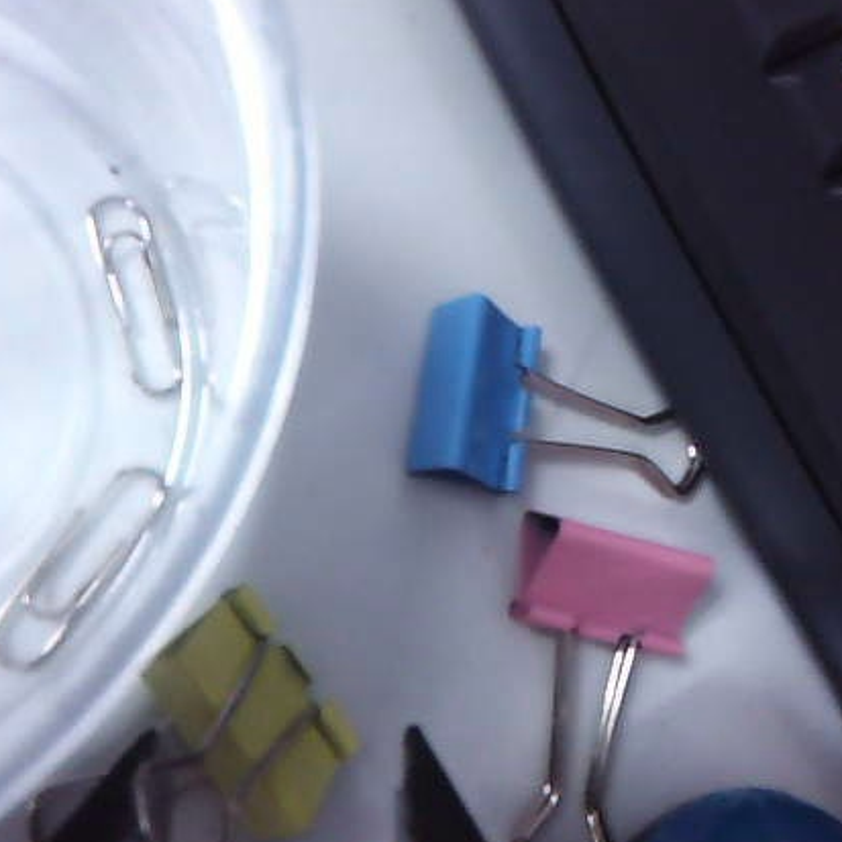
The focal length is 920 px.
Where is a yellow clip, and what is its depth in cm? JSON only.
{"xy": [249, 712], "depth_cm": 11.1}
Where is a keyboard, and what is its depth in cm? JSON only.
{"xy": [816, 200], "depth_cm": 13.8}
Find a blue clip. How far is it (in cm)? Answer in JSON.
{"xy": [474, 416], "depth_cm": 12.8}
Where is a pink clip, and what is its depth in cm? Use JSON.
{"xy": [612, 590], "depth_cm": 13.2}
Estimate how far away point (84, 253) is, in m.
0.12
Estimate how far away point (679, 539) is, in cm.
14.5
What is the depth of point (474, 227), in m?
0.14
